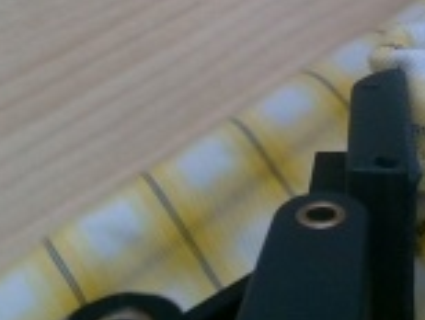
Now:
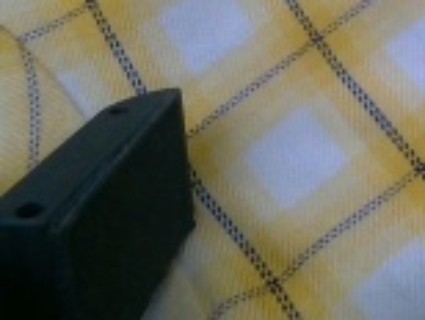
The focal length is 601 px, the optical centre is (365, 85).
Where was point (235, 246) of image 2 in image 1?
out of view
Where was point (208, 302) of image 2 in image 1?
out of view
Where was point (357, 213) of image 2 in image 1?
out of view
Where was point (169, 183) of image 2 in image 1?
on the gripper
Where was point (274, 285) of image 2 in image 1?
out of view
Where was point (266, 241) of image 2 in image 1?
out of view
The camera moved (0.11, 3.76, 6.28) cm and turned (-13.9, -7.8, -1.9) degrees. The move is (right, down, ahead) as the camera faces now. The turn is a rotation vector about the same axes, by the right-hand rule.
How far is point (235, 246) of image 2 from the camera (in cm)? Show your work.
In image 1: out of view, so can't triangulate
Depth by eye ≈ 9.4 cm
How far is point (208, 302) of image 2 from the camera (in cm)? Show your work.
In image 1: out of view, so can't triangulate
Depth by eye ≈ 9.1 cm
